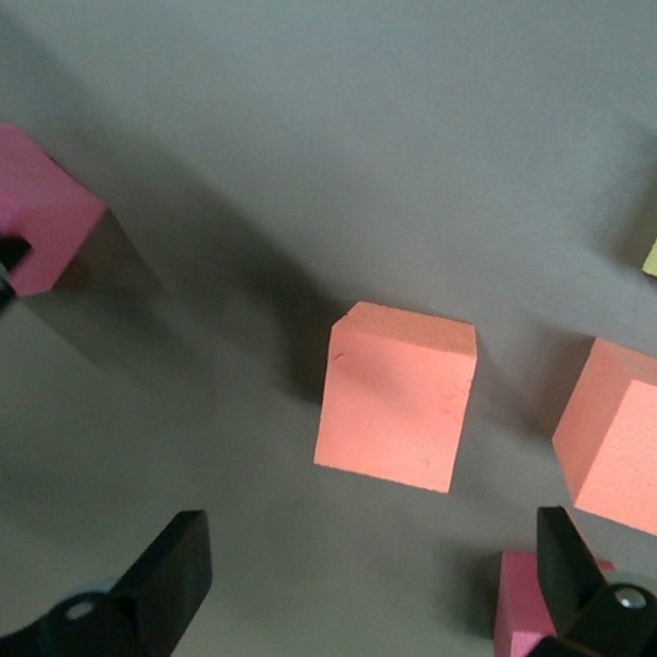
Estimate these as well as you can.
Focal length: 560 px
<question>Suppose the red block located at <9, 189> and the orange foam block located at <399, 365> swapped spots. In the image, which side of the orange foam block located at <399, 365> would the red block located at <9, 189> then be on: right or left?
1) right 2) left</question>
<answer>1</answer>
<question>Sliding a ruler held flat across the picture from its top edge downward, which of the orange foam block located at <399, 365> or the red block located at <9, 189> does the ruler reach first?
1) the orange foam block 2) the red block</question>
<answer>2</answer>
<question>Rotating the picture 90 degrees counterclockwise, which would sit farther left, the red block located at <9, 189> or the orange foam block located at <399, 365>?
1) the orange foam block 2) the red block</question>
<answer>2</answer>
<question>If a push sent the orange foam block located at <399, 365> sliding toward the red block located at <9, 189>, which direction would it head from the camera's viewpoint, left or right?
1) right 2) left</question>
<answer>2</answer>
